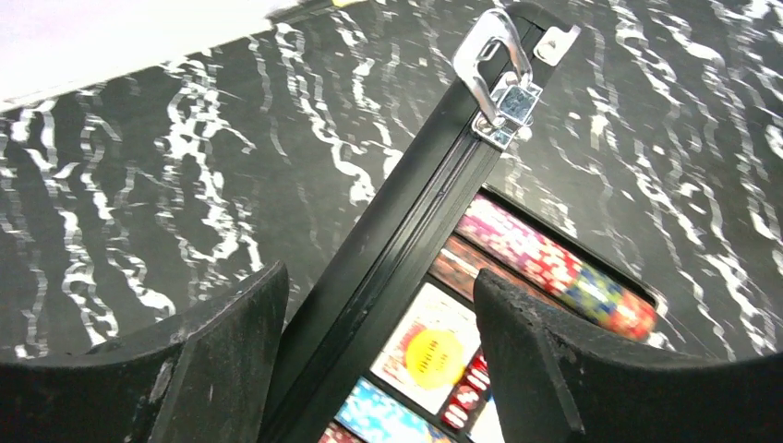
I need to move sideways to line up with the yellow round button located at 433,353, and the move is 4 centimeters to the right.
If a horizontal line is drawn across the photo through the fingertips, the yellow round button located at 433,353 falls below it.
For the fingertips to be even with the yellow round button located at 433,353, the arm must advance 5 centimeters.
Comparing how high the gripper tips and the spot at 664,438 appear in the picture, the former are higher.
